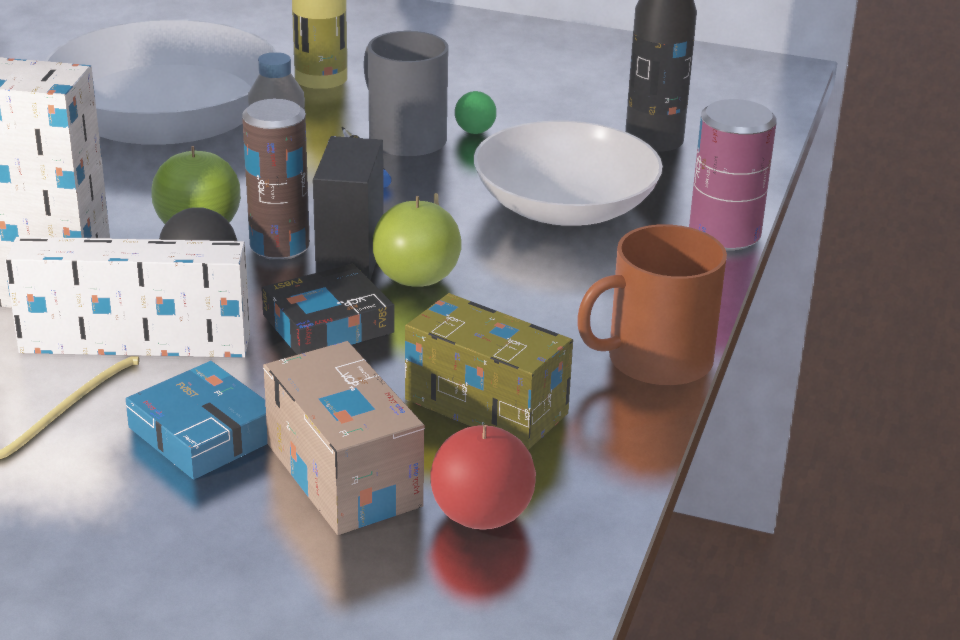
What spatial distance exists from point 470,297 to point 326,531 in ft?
1.076

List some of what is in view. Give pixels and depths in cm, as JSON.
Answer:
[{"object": "mug", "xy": [661, 307], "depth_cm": 125.4}, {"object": "pan", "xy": [167, 78], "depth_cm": 175.1}]

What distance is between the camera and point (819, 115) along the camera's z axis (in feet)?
5.748

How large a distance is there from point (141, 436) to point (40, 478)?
81 mm

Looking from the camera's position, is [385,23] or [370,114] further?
[385,23]

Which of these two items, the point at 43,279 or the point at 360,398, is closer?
the point at 360,398

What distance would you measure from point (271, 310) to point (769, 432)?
969mm

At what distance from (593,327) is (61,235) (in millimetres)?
439

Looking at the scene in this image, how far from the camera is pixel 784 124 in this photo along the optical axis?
170.3cm

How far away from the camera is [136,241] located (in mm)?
1288

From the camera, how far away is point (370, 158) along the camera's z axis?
1.393 metres

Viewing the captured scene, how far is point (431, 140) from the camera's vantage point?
161.9 cm

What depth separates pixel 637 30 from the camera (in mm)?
1592

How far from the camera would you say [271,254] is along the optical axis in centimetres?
143.3

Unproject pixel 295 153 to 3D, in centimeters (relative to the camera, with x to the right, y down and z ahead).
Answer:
(-15.6, -14.1, 138.9)

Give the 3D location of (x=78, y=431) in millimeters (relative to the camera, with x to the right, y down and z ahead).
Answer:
(-299, 83, 1220)

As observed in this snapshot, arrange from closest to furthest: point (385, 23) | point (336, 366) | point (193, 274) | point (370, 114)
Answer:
point (336, 366)
point (193, 274)
point (370, 114)
point (385, 23)

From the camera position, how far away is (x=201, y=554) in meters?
1.106
